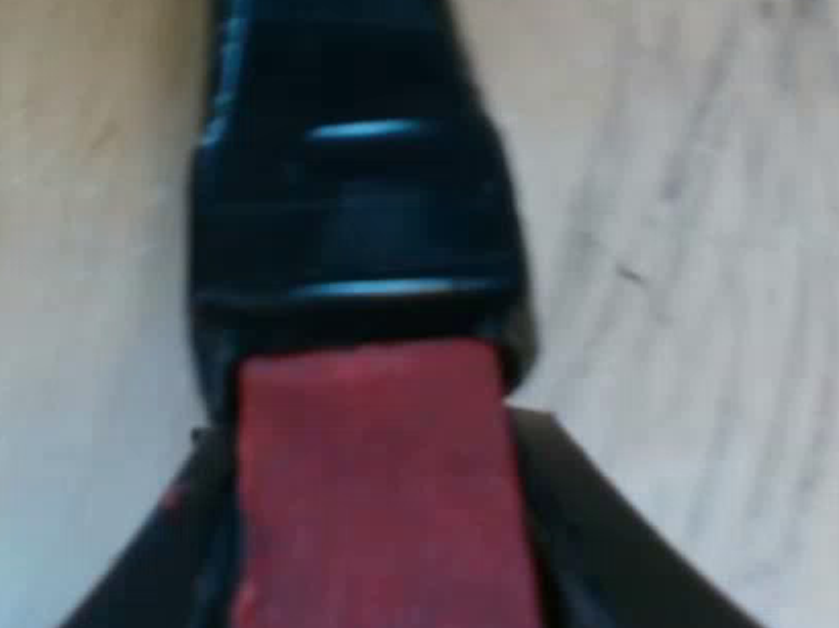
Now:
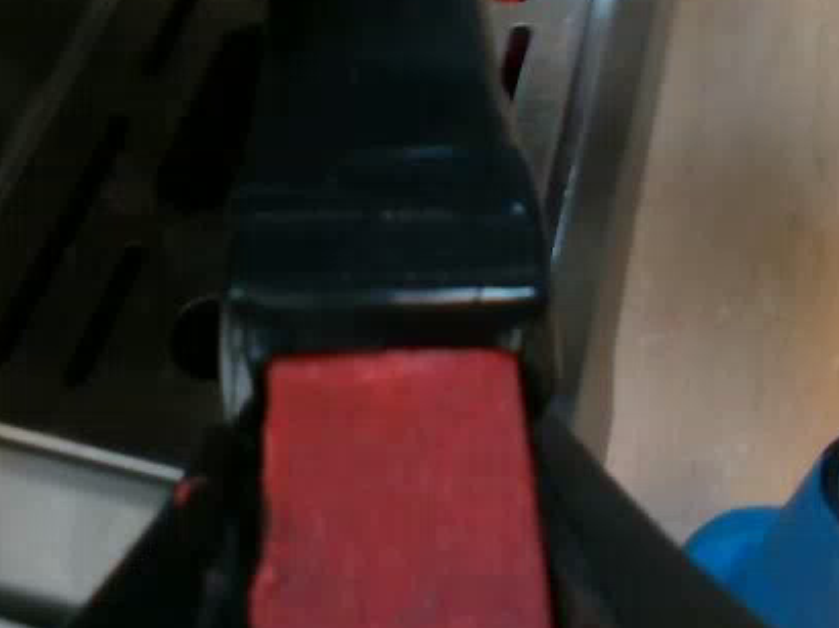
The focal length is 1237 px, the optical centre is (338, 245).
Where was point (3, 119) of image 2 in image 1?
out of view
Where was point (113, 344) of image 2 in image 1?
out of view
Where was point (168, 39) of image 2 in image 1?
out of view
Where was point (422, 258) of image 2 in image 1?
moved
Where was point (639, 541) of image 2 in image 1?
on the gripper
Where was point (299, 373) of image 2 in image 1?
moved
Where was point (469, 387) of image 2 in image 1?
moved
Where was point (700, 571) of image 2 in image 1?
on the gripper
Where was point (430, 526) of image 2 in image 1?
moved
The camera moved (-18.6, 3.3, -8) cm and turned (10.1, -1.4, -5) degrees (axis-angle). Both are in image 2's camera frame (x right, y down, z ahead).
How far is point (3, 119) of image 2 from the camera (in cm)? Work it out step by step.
Same point in image 1: out of view, so can't triangulate
Estimated depth ~ 25.8 cm
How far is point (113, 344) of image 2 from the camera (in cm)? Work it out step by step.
Same point in image 1: out of view, so can't triangulate
Estimated depth ~ 23.6 cm
